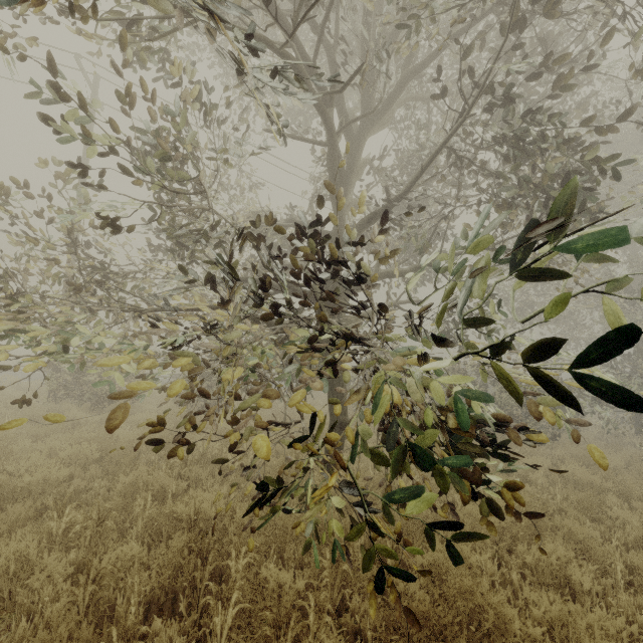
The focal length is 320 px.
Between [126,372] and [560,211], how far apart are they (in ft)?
23.9

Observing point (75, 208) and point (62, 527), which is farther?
point (62, 527)

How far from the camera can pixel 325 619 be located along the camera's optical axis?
2820mm

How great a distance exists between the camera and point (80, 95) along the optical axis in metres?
2.88

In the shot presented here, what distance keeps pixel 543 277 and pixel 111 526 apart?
223 inches

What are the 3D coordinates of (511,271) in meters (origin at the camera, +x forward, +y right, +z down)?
(1.07, 0.63, -0.17)

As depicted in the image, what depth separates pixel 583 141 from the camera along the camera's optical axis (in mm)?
5031

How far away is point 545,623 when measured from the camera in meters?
3.16

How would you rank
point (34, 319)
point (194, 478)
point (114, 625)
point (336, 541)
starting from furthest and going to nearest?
1. point (194, 478)
2. point (34, 319)
3. point (114, 625)
4. point (336, 541)

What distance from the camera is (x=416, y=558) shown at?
12.9ft

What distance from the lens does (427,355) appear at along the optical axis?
1834mm

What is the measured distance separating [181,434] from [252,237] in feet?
7.24

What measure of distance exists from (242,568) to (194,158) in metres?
5.28

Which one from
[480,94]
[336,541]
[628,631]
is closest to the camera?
[336,541]

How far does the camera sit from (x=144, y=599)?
10.5 feet

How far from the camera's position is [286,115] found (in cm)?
1163

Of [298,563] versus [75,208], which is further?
[298,563]

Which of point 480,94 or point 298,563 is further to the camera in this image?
point 480,94

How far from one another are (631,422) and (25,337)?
17.2 m

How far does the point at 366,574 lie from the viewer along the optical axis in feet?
11.8

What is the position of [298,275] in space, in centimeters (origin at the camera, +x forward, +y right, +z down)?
(260, -18, -37)

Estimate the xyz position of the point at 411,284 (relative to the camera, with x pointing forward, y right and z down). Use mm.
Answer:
(2500, 699, -285)

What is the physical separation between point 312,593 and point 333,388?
140 inches
